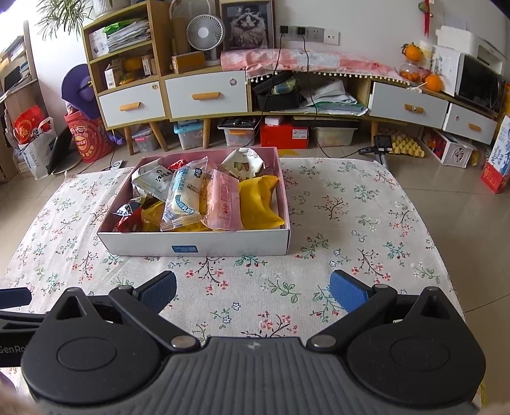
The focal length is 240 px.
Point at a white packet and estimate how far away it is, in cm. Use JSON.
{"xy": [181, 212], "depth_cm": 26.1}
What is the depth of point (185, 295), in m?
0.250
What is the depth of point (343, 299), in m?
0.111
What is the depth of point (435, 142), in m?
1.044
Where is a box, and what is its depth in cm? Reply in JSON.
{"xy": [284, 136], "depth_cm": 105.1}
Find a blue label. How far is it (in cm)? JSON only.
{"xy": [178, 248], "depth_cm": 27.5}
